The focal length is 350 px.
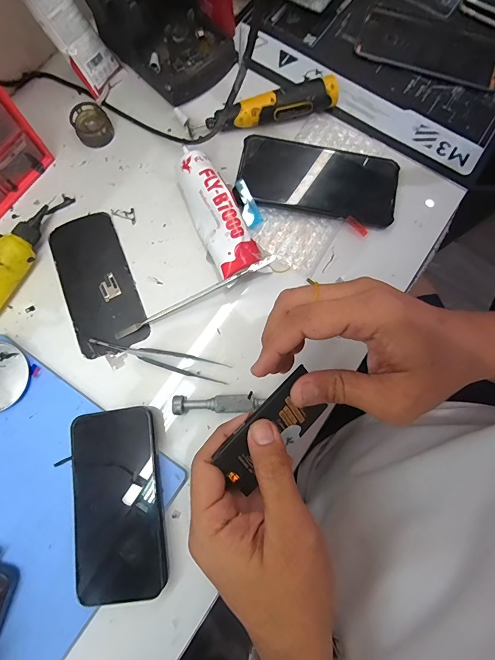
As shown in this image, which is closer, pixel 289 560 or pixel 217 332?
pixel 289 560

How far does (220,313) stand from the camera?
1.122 ft

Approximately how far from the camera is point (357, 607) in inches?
10.46

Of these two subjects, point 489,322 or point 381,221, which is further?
point 381,221

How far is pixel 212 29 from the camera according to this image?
387 mm

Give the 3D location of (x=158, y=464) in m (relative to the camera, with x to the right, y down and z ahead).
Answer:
(-0.077, 0.117, 0.299)

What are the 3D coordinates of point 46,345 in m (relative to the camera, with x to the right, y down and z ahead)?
(-0.194, 0.015, 0.333)

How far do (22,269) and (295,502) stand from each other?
316 mm

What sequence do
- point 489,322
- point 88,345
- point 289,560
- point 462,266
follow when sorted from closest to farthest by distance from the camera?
point 289,560, point 489,322, point 88,345, point 462,266

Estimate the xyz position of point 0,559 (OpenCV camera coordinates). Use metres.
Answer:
(-0.203, 0.189, 0.285)

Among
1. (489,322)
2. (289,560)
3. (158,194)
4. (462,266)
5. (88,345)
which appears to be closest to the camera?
(289,560)

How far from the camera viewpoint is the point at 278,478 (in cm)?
20.4

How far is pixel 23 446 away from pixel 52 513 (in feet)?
0.209

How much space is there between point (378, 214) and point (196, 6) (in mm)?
299

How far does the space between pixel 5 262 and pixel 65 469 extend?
19.5 cm

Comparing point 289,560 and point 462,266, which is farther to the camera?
point 462,266

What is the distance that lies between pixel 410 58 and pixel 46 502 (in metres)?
0.596

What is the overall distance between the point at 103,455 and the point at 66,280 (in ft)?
0.574

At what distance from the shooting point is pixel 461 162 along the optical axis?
1.227ft

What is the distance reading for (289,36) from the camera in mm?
413

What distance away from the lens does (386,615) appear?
0.817ft

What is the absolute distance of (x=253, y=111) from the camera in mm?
367

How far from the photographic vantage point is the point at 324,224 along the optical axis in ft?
1.165
